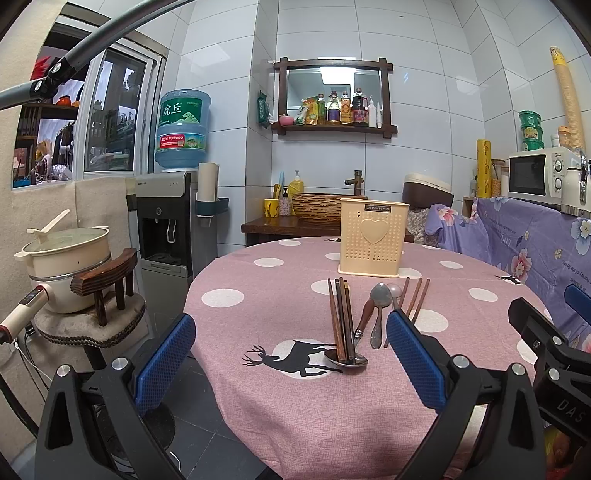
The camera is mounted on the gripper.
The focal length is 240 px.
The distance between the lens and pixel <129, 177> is 92.5 cm.
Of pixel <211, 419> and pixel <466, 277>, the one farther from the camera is pixel <211, 419>.
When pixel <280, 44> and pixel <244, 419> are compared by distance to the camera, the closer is pixel <244, 419>.
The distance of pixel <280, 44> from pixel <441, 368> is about 188.9 cm.
